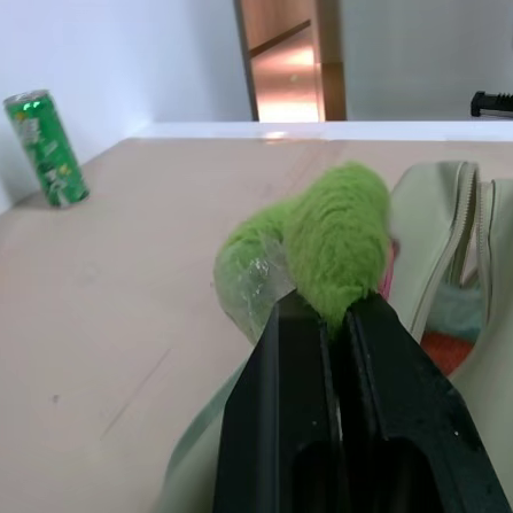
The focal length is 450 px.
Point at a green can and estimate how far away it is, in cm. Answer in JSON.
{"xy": [32, 111], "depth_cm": 52.7}
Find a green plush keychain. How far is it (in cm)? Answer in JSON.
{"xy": [320, 243], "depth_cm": 7.9}
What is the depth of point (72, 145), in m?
0.699
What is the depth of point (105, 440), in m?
0.287
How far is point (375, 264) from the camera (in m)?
0.085
